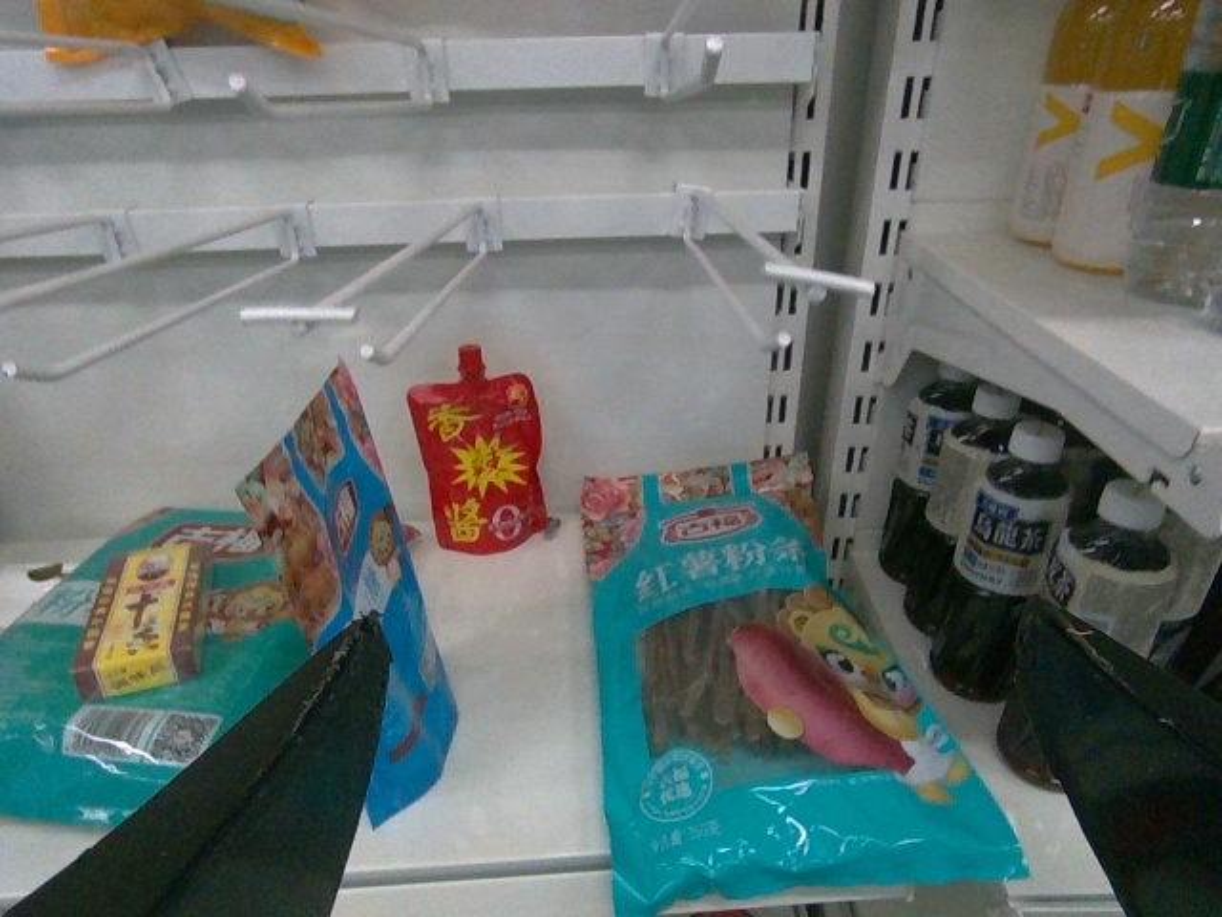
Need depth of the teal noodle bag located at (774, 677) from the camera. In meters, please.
0.443 m.
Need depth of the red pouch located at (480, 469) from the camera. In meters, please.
0.607 m.
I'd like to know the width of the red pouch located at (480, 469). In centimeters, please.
9.5 cm.
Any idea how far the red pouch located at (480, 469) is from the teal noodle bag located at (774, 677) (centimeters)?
28.7 cm.
